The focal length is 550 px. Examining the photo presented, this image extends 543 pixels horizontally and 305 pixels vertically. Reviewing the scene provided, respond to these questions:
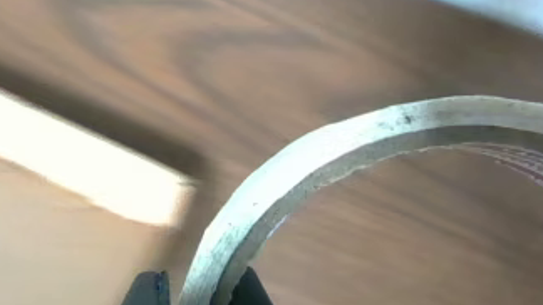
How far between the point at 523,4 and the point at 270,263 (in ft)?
0.797

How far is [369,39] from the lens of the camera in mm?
382

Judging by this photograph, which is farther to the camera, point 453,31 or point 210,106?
point 453,31

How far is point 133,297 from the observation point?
7.9 centimetres

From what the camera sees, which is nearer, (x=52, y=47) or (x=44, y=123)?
(x=44, y=123)

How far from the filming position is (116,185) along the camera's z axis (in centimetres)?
32.2

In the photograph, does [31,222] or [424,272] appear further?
[424,272]

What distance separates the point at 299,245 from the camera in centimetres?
34.7

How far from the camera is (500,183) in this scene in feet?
1.207

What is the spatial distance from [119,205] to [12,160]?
75 millimetres

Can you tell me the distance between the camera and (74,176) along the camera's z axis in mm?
325

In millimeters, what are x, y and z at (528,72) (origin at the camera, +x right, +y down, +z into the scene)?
(173, -55, 387)

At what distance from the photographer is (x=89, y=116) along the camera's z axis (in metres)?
0.351

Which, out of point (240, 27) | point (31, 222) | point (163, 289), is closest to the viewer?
point (163, 289)

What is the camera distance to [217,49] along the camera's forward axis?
370mm

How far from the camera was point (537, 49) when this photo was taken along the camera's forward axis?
39.2 cm

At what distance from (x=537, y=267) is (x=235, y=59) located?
22.9cm

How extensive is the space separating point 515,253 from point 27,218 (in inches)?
11.61

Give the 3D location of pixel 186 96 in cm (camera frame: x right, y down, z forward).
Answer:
(-5.7, -3.8, 36.1)

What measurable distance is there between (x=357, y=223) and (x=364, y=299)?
45mm

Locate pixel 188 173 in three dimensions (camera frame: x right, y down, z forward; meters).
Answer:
(-0.054, 0.013, 0.350)

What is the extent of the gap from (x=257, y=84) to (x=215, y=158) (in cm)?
5.8

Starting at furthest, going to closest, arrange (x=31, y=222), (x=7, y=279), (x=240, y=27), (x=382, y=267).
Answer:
1. (x=240, y=27)
2. (x=382, y=267)
3. (x=31, y=222)
4. (x=7, y=279)
